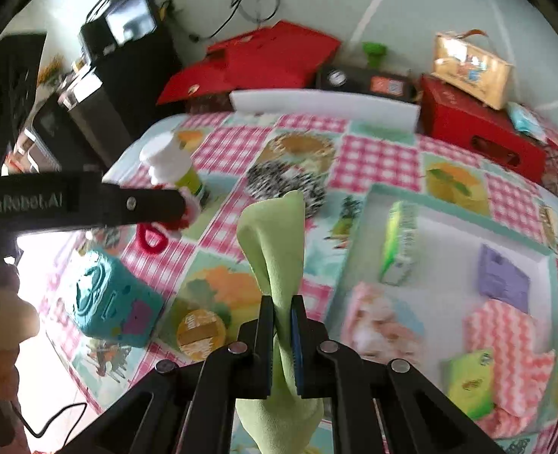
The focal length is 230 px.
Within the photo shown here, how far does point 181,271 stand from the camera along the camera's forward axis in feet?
0.804

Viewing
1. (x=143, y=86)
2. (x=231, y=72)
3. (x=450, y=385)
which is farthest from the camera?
(x=143, y=86)

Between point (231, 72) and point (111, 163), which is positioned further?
point (111, 163)

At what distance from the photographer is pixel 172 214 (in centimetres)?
11.5

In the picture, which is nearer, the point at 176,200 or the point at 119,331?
the point at 176,200

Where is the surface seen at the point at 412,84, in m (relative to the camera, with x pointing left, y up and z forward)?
(-0.242, 0.265, 0.316)

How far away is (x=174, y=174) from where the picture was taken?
10.02 inches

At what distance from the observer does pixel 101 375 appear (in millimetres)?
173

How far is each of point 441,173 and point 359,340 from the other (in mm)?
268

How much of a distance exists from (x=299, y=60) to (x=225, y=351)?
1.630ft

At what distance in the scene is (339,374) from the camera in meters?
0.060

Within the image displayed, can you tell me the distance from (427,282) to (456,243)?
2.61 inches

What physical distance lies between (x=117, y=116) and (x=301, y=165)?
0.678 metres

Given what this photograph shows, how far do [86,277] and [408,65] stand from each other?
2.611 ft

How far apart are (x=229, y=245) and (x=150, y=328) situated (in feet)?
0.424

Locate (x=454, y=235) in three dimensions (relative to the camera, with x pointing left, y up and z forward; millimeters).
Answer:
(-198, -6, 207)

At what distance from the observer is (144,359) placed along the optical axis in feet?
0.618

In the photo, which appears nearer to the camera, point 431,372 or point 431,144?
point 431,372

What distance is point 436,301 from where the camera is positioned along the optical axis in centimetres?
17.4

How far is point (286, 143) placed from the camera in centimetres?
34.7

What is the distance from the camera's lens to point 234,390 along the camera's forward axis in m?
0.059

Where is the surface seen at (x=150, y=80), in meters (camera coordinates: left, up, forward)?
(0.418, 0.488, 0.567)

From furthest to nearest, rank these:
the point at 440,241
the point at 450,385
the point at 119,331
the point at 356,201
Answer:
the point at 356,201 > the point at 440,241 > the point at 119,331 > the point at 450,385
